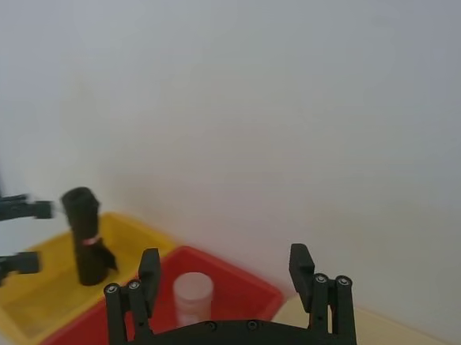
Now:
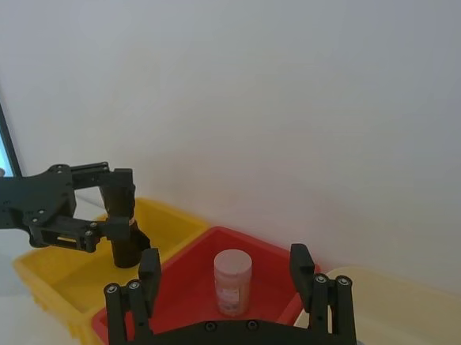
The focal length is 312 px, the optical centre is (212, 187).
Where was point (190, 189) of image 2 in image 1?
[159, 207]
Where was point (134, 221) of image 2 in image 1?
[99, 238]
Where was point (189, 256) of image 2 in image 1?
hidden
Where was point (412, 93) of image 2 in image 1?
[369, 126]
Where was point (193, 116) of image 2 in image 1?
[161, 134]
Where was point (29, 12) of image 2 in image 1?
[3, 20]
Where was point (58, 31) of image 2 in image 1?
[31, 42]
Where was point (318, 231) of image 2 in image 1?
[281, 256]
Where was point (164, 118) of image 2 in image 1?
[134, 134]
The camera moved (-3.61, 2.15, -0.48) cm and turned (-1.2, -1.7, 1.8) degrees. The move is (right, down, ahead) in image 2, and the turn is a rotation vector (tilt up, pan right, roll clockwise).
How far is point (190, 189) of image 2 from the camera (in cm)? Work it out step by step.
In image 1: (159, 207)
Lens distortion: small
Corrected for the turn = (159, 207) rotated by (1.2, 1.7, -1.8) degrees = (169, 202)
Disparity in x = 169 - 190 = -21 px
Pixels from centre = 169 - 212 = -43 px
Depth = (focal length · move right - pixels from centre · move ahead) / disparity = (312 · (-3.61) - (-43) · (-0.48)) / (-21) = (-1126.32 - 20.64) / (-21) = -1146.96 / (-21) = 54.6 cm
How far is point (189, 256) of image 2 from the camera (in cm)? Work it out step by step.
In image 1: hidden, so can't triangulate
Estimated depth ≈ 45.5 cm
